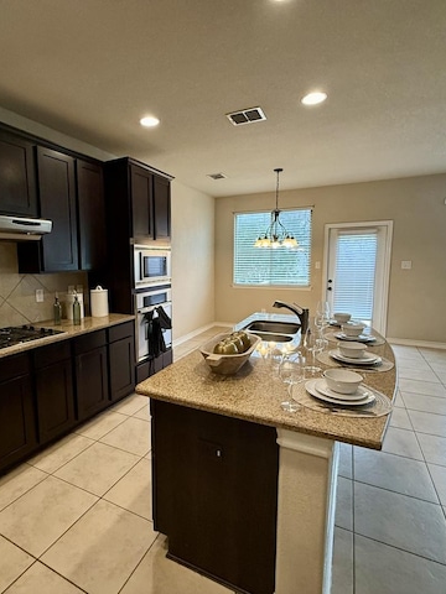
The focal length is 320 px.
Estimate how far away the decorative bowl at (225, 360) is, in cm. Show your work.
Opposite edges: (199, 349), (255, 349)
True size ≈ 26.5 cm
Apparent size = 255 - 199 = 56 px
Depth = focal length × true size / apparent size = 320 × 26.5 / 56 = 151.4 cm
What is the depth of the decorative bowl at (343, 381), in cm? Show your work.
Opposite edges: (323, 374), (361, 383)
True size ≈ 15.7 cm
Apparent size = √((361 - 323)² + (383 - 374)²) = 39 px
Depth = focal length × true size / apparent size = 320 × 15.7 / 39 = 128.8 cm
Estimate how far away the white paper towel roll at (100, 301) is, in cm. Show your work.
Opposite edges: (98, 285), (99, 317)
True size ≈ 33.0 cm
Apparent size = √((99 - 98)² + (317 - 285)²) = 32 px
Depth = focal length × true size / apparent size = 320 × 33.0 / 32 = 330.0 cm
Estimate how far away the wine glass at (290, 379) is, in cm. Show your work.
Opposite edges: (289, 354), (293, 412)
True size ≈ 26.7 cm
Apparent size = √((293 - 289)² + (412 - 354)²) = 58 px
Depth = focal length × true size / apparent size = 320 × 26.7 / 58 = 147.3 cm
